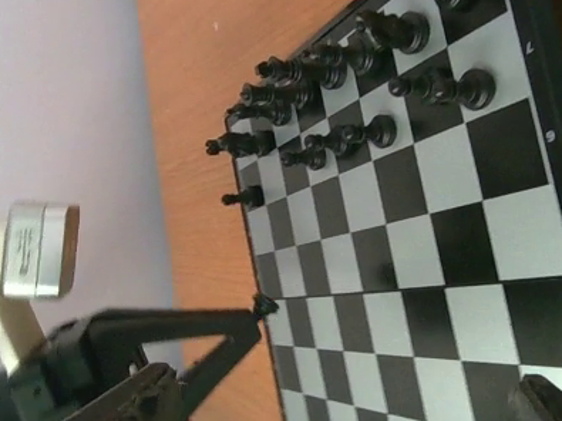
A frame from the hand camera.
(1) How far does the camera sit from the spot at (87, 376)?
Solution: 24.4cm
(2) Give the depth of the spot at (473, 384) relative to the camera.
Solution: 22.8cm
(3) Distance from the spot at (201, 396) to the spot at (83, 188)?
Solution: 46.0cm
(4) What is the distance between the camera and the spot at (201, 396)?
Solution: 27.7cm
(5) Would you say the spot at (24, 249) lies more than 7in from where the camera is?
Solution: Yes
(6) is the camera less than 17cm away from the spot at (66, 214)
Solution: No
